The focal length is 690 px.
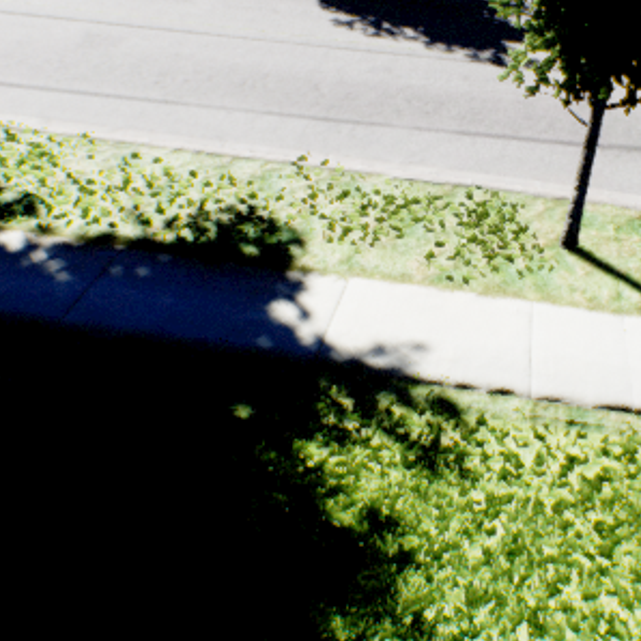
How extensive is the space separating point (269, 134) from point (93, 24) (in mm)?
5206

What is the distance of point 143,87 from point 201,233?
414 cm

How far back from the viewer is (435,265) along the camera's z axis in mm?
6692

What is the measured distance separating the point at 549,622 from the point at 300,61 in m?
9.26

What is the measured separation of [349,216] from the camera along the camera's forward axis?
24.3 ft

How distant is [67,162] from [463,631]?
6738 mm

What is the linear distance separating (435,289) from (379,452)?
189 cm

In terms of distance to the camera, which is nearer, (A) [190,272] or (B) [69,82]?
(A) [190,272]

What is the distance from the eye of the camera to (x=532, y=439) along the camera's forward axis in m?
5.22

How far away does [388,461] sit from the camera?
5.14 meters

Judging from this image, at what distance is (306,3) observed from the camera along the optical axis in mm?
13280

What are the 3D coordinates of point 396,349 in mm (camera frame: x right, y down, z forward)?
(679, 228, 5981)

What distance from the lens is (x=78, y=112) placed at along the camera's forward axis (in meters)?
9.72

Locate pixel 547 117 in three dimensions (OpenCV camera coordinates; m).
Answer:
(3.31, -2.96, 9.37)

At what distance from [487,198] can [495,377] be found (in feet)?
8.96

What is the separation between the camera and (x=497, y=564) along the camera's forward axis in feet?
14.5

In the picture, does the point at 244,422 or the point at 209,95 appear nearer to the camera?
the point at 244,422

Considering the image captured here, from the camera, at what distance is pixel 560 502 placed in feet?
15.6

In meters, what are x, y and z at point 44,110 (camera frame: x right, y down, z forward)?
(-3.59, -2.86, 9.78)

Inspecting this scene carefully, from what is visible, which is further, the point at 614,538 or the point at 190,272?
the point at 190,272

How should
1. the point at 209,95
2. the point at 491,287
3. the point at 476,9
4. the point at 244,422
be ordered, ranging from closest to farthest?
1. the point at 244,422
2. the point at 491,287
3. the point at 209,95
4. the point at 476,9

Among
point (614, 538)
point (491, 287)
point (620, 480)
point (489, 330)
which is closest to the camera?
point (614, 538)

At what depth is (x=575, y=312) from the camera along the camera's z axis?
6164 millimetres
